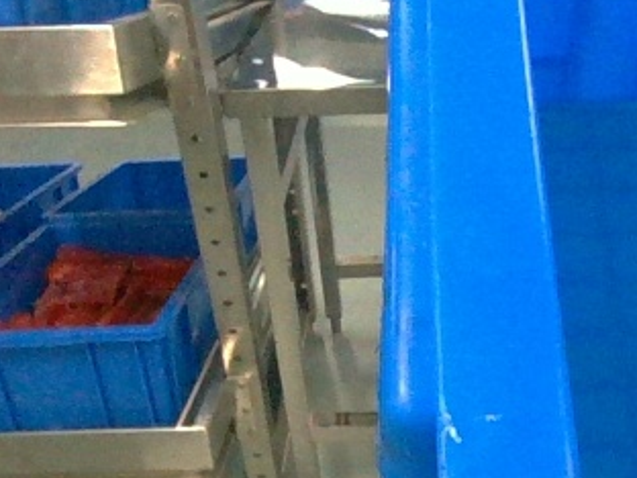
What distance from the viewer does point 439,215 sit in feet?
0.343

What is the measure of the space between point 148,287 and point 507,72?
1.382 metres

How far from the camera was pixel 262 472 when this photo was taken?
133.4 centimetres

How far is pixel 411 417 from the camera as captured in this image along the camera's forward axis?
95 millimetres

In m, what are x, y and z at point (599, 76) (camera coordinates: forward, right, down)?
(0.313, 0.108, -0.063)

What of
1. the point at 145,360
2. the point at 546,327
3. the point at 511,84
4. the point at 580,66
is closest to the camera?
the point at 546,327

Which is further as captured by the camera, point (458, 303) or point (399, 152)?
point (399, 152)

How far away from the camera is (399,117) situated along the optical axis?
0.426 ft

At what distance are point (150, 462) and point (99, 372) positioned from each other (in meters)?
0.144

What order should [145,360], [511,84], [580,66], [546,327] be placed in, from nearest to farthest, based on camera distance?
[546,327] < [511,84] < [580,66] < [145,360]

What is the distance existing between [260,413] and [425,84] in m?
1.196

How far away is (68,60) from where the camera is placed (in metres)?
0.941

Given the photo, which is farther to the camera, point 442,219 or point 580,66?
point 580,66

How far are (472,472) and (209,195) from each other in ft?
3.478

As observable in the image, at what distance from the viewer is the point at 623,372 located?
255 millimetres

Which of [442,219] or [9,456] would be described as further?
[9,456]

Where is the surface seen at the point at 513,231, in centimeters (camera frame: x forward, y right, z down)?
(10.1, 2.4, -0.1)

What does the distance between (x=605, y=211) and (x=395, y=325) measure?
0.209 meters

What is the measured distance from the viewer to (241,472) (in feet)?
5.000

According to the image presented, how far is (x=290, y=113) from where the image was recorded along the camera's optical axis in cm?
114.2

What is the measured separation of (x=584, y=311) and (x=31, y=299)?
4.325ft

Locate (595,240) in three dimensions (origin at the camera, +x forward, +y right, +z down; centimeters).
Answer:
(28.6, 9.9, 0.0)

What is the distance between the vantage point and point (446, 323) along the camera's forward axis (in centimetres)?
9.4
